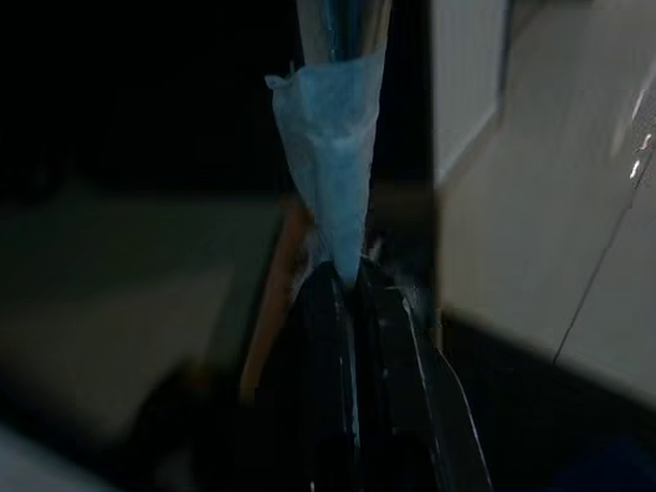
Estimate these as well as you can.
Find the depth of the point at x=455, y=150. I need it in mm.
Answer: 928
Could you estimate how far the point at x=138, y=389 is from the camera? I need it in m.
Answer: 0.873
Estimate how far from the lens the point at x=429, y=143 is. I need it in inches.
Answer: 33.6
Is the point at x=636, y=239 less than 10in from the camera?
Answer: No.
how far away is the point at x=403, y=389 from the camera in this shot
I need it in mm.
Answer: 70
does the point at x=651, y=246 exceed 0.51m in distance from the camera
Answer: Yes.
